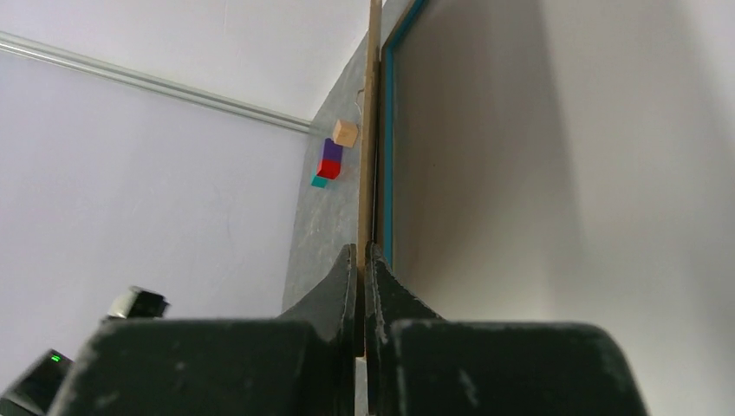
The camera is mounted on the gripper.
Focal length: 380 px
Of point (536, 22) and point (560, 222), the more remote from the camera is point (536, 22).
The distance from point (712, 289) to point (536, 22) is 19.2 cm.
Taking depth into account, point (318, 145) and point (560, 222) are 68.4 cm apart.
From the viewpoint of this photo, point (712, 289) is 13.4 cm away.
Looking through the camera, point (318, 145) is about 83.3 cm away.
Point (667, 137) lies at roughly 15.8 cm from the camera.
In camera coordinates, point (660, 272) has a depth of 15.0 cm.
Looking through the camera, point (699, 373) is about 13.2 cm away.
